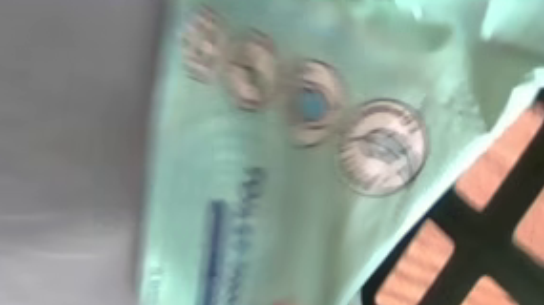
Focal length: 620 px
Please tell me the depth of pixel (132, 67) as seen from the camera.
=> Estimated at 16.2 cm.
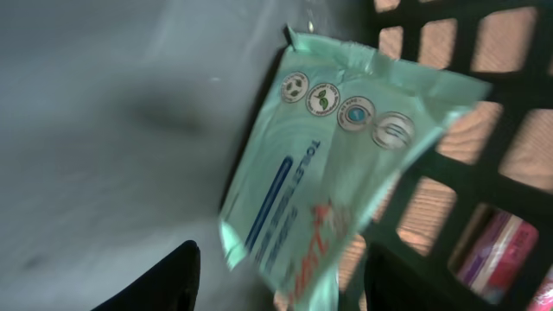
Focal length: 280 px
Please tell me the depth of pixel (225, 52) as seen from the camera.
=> Estimated at 14.8 cm.
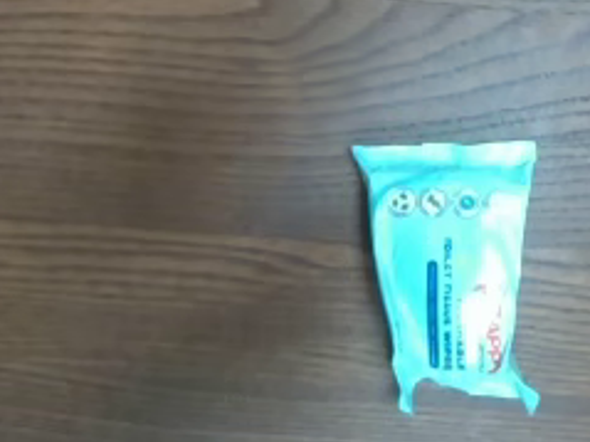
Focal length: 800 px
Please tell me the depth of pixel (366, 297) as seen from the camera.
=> Estimated at 40.4 cm.
